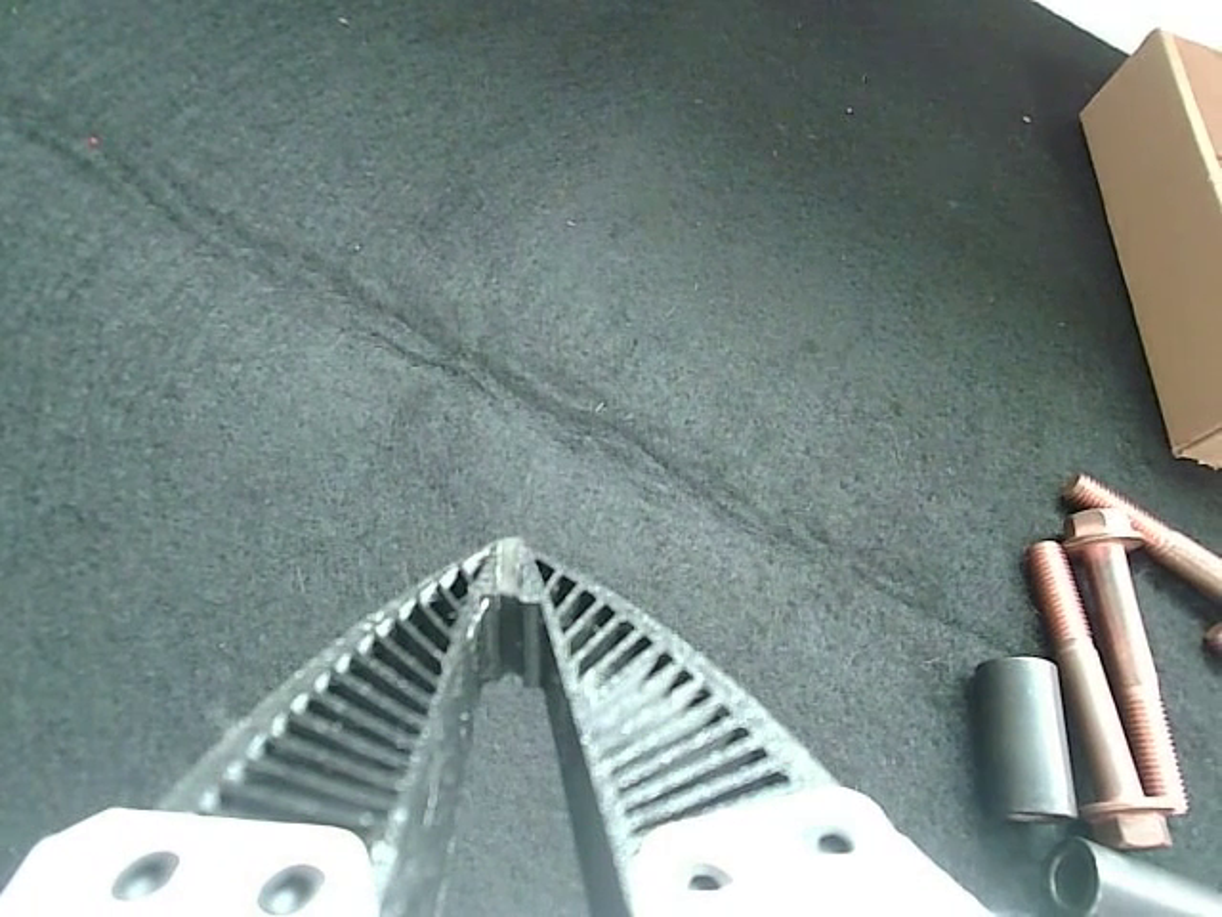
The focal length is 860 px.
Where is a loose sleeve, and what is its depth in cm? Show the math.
Pixel: (1022, 736)
Edge pixels: (1008, 657), (1031, 821)
Size in pixels = √((1031 − 1008)² + (821 − 657)²) = 166 px
Physical size ≈ 3.5 cm
Distance = focal length × physical size ÷ size in pixels = 860 × 3.5 ÷ 166 = 18.1 cm
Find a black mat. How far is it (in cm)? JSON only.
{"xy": [573, 287], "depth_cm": 22.4}
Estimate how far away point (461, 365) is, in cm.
20.4
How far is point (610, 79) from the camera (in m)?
0.263
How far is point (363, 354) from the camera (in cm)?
19.8
